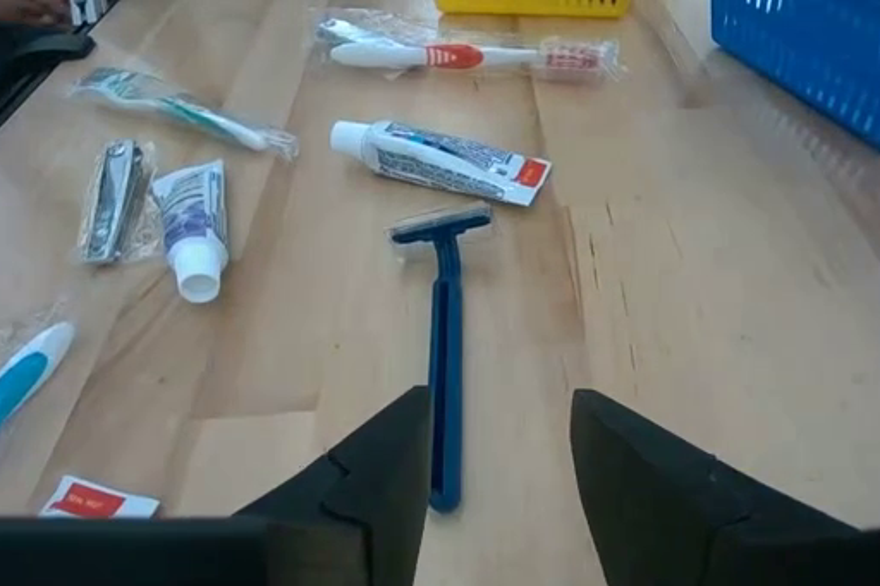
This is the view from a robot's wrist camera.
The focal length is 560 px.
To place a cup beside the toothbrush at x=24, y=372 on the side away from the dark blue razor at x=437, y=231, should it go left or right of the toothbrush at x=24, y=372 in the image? left
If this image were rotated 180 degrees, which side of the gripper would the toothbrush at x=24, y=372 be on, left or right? right
